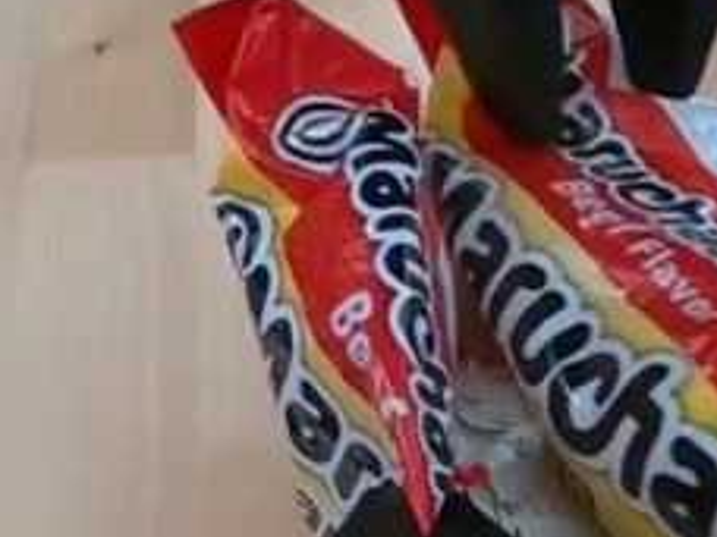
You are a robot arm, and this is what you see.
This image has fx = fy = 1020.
From the lens, pixel (466,70) is about 145 mm away.
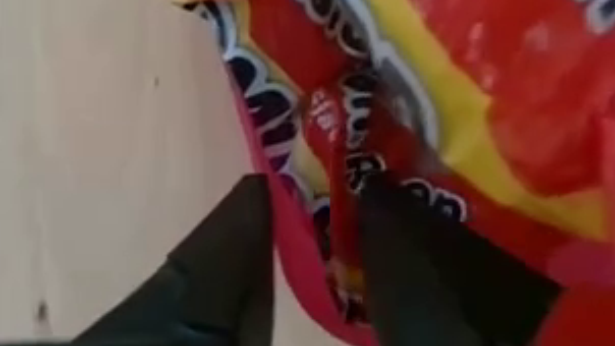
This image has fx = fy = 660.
From the lens, pixel (558,287) is about 75 mm away.
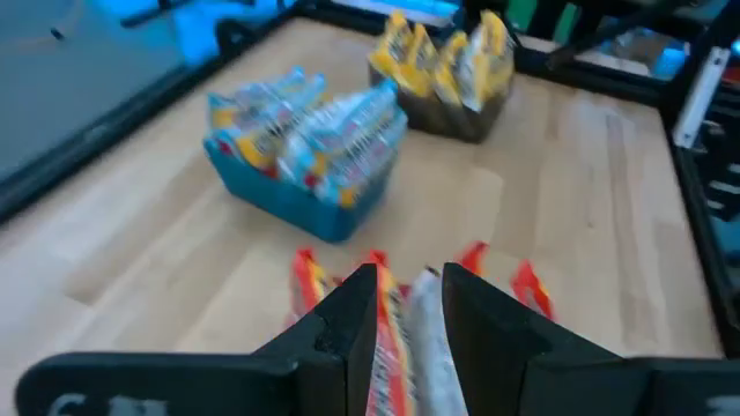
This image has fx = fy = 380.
From the lens, pixel (32,349) is about 306 mm away.
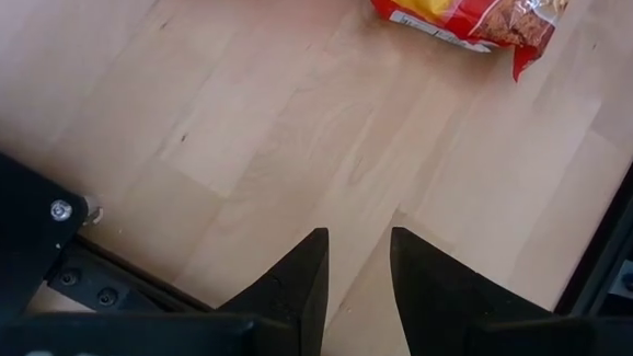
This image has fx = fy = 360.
From the lens, pixel (428,188) is about 229 mm away.
